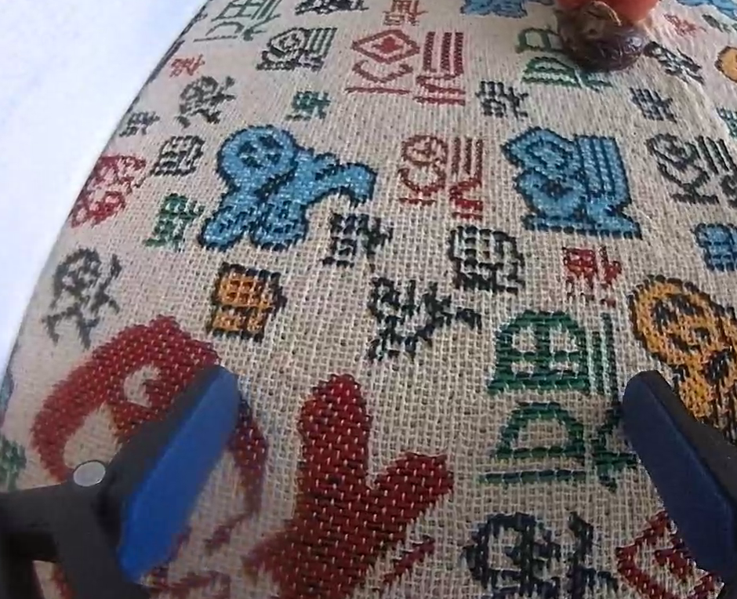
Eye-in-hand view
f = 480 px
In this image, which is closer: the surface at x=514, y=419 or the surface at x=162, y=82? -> surface at x=514, y=419
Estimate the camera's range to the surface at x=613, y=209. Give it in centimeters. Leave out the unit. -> 14
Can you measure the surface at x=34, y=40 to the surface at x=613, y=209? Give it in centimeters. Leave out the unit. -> 21
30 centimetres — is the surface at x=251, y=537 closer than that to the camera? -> Yep
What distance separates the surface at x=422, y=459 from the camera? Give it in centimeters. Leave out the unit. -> 11
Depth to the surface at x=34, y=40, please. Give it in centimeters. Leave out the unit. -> 12
